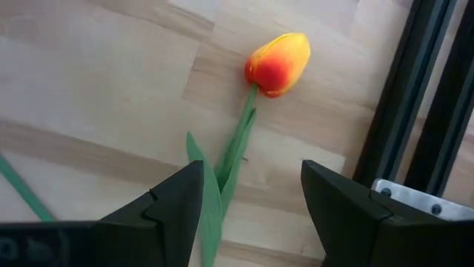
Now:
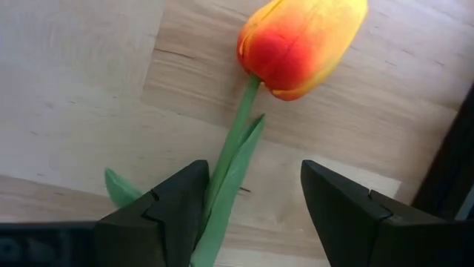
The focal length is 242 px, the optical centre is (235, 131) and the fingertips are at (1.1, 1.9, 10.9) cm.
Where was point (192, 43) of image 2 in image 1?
[213, 66]
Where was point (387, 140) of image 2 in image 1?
[334, 129]
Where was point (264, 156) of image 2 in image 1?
[256, 137]
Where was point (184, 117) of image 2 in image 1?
[207, 109]
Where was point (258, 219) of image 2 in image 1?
[253, 181]
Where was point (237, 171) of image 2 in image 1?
[241, 148]
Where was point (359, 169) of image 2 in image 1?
[317, 147]
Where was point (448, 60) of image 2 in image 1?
[363, 79]
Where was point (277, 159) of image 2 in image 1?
[265, 139]
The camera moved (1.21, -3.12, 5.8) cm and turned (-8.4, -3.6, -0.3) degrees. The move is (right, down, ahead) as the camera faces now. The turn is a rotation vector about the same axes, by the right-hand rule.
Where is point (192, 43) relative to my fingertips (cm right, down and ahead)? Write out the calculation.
In image 1: (213, 66)
Lens distortion: small
Corrected for the turn = (213, 66) rotated by (8.4, 3.6, 0.3) degrees = (228, 26)
Parallax in x = 228 - 192 = 36 px
Pixels from centre = 228 - 235 = -7 px
Depth = (focal length * move right - pixels from centre * move ahead) / parallax = (242 * 1.21 - (-7) * 5.8) / 36 = (292.82 - (-40.6)) / 36 = 333.42 / 36 = 9.3 cm
Right of the camera = (x - centre x) * depth / focal length = (192 - 235) * 9.3 / 242 = -1.7 cm
Down from the camera = (y - centre y) * depth / focal length = (43 - 131) * 9.3 / 242 = -3.4 cm
Offset = (right, down, depth) - fingertips = (-1.7, -3.4, 9.3) - (1.1, 1.9, 10.9) = (-2.8, -5.3, -1.6) cm
Between the fingers? no
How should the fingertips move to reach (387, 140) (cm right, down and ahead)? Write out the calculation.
In image 1: (334, 129)
Lens distortion: small
Corrected for the turn = (334, 129) rotated by (8.4, 3.6, 0.3) degrees = (354, 93)
Parallax in y = 93 - 140 = -47 px
Pixels from centre = 93 - 131 = -38 px
Depth = (focal length * move down - pixels from centre * move ahead) / parallax = (242 * (-3.12) - (-38) * 5.8) / (-47) = (-755.04 - (-220.4)) / (-47) = -534.64 / (-47) = 11.4 cm
Right of the camera ≈ 7.3 cm
Down from the camera ≈ 0.5 cm
Offset = (right, down, depth) - fingertips = (7.3, 0.5, 11.4) - (1.1, 1.9, 10.9) = (6.2, -1.4, 0.5) cm
Between the fingers? no
